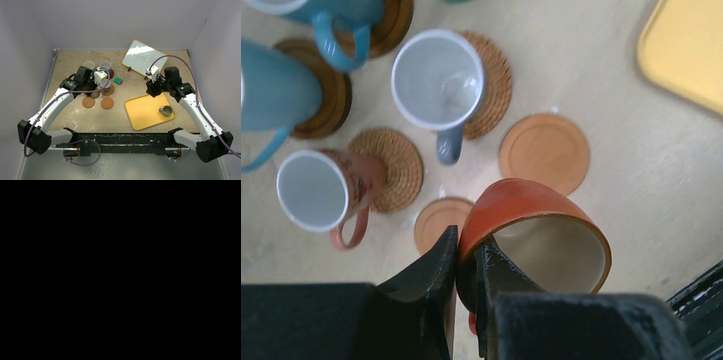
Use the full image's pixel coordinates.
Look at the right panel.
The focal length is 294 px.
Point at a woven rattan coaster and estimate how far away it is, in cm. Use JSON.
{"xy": [493, 83], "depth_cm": 29.2}
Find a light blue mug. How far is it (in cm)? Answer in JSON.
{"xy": [271, 90], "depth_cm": 24.2}
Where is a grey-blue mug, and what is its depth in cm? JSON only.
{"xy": [438, 79], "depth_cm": 27.4}
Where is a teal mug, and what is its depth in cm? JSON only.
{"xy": [340, 11], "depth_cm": 22.6}
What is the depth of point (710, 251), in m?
0.296
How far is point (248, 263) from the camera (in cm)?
38.8
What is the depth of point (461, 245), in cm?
11.5
